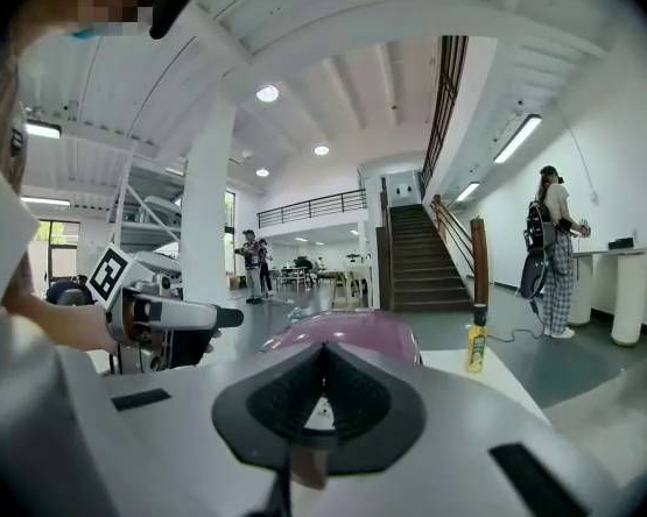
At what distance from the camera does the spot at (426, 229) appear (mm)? 4139 mm
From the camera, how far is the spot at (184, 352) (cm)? 18.6 cm
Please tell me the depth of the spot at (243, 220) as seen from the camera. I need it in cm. 765.0 cm
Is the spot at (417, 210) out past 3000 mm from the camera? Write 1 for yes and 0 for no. 1
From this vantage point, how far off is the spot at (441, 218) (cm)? 374.1 cm
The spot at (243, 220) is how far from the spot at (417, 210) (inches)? 284.9 in
